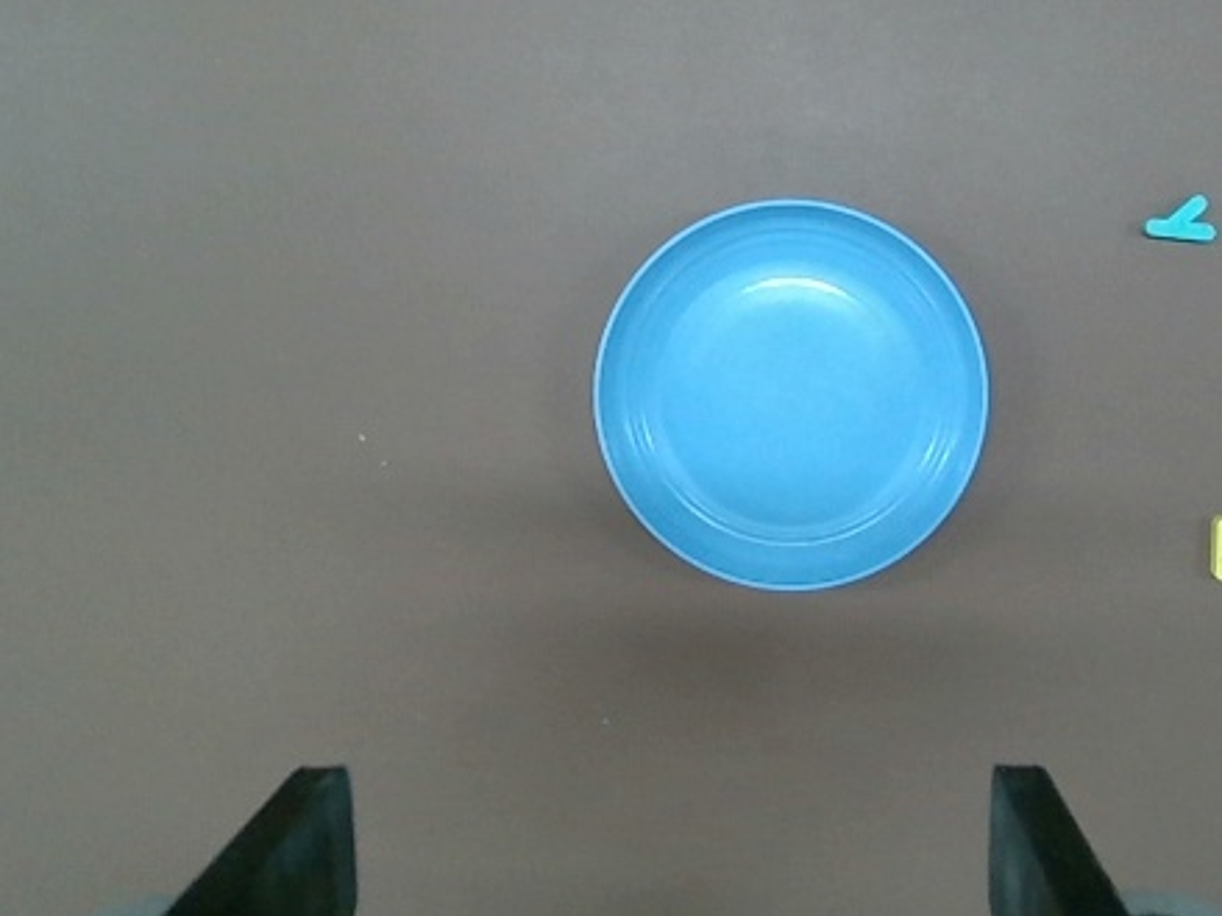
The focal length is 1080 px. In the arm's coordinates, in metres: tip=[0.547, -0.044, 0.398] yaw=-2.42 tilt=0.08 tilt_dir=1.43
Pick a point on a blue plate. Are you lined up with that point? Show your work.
Blue plate: pixel (794, 371)
Spot straight below the gripper: (768, 396)
Error right in the image: about 0.014 m
Error up in the image: about 0.013 m
Image right, in the arm's axes = (cos(yaw), sin(yaw)) = (cos(-2.42), sin(-2.42)) = (-0.751, -0.661)
Image up, in the arm's axes = (-sin(yaw), cos(yaw)) = (0.661, -0.751)
Move = error right * image right + error up * image up = 0.014 * (-0.751, -0.661) + 0.013 * (0.661, -0.751) = (-0.002, -0.019) m
Goal = tip + move = (0.547, -0.044) + (-0.002, -0.019) = (0.545, -0.063) m
Length of the move = sqrt((-0.002)^2 + (-0.019)^2) = 0.019 m
Lined up (within 0.02 m)? 0.019 < 0.02, so yes
